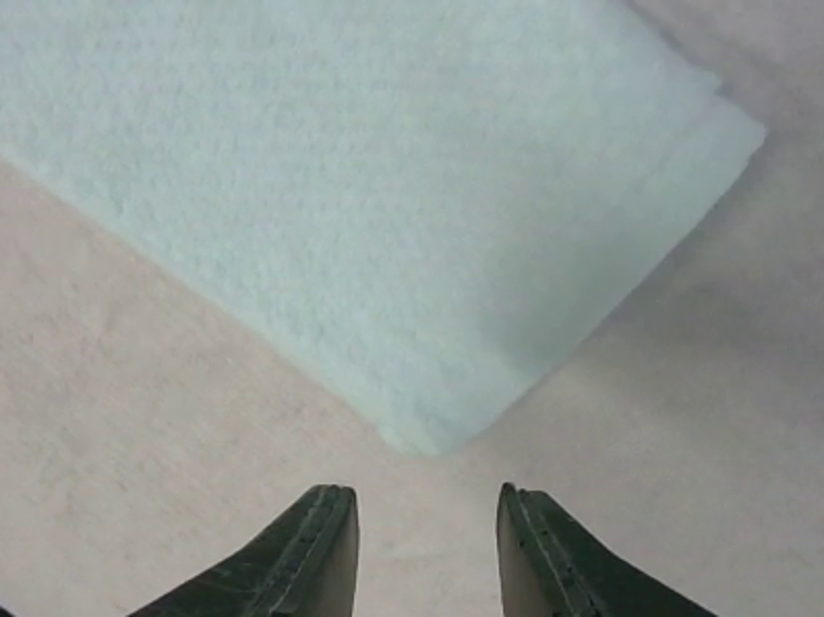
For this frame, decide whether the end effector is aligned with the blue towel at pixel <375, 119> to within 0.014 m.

No

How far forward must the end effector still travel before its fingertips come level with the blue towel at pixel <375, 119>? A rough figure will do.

About 7 cm

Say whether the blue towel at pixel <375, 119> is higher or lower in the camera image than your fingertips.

Higher

